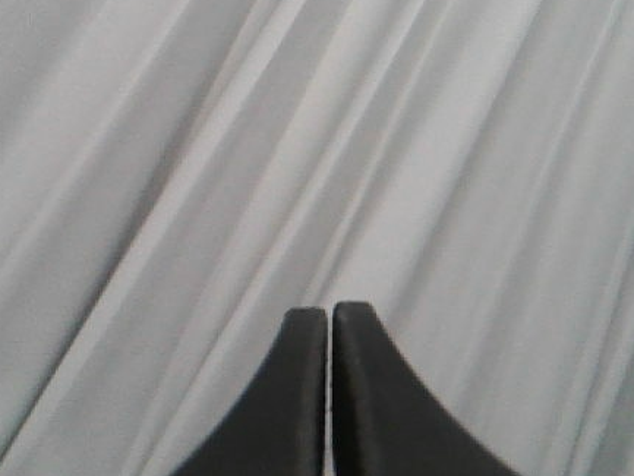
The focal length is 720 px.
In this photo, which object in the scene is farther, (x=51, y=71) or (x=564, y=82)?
(x=564, y=82)

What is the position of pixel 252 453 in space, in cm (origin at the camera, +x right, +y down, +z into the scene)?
(-0.7, 2.2, 7.7)

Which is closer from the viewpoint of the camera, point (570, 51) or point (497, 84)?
point (497, 84)

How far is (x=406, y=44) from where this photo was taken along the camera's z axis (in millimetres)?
899

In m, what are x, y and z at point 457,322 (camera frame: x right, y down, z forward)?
(0.186, 0.112, 0.975)

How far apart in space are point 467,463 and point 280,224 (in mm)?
784

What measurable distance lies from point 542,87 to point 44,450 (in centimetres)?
75.7

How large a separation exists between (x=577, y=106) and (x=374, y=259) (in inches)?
15.04

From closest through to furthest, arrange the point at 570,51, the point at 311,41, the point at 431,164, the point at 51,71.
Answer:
the point at 51,71
the point at 311,41
the point at 431,164
the point at 570,51

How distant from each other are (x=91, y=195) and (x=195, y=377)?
232 mm

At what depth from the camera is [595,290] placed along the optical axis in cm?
105.9

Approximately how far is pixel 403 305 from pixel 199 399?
0.946 ft

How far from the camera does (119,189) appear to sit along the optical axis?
2.628 ft

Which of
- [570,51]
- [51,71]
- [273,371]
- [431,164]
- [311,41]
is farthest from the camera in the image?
[570,51]

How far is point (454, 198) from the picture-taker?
0.972m

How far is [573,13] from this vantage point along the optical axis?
3.221ft

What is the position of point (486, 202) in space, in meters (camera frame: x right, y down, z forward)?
(0.231, -0.048, 0.982)

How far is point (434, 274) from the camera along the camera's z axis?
97.2cm

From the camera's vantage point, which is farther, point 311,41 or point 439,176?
point 439,176

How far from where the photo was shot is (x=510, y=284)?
1.019 meters

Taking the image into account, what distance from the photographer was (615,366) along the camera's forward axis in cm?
109.3

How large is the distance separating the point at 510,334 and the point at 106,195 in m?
0.583

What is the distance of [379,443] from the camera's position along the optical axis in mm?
80
